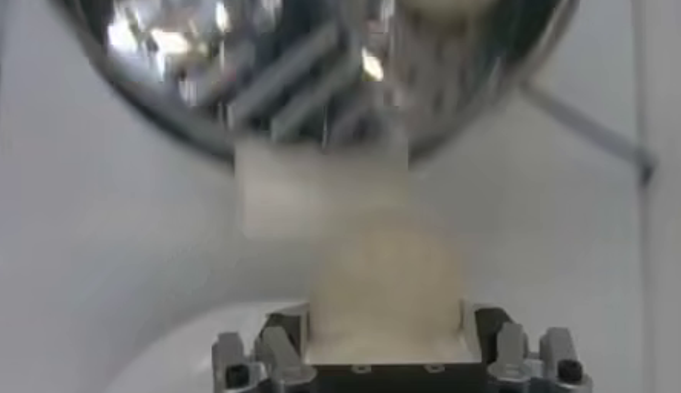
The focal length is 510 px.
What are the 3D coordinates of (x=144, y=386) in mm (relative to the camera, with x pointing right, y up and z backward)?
(-148, -144, -392)

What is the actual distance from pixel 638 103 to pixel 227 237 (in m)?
0.409

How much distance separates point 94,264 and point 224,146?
0.238m

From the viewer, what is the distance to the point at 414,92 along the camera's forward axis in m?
0.320

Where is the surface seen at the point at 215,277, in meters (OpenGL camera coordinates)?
(-0.102, -0.066, -0.422)

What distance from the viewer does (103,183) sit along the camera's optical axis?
42.3 cm

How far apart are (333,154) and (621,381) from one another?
0.377 m

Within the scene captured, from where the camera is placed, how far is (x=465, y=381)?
0.496ft

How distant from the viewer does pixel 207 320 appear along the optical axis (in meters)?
0.401

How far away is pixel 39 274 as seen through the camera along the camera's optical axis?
1.339ft

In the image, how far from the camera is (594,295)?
45.2cm

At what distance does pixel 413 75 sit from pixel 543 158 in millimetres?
208

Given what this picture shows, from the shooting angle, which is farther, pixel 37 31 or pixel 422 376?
pixel 37 31

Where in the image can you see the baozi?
[385,277]

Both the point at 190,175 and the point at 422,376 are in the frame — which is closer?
the point at 422,376

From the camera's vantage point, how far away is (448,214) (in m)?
0.450

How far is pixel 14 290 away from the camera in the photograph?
1.328ft
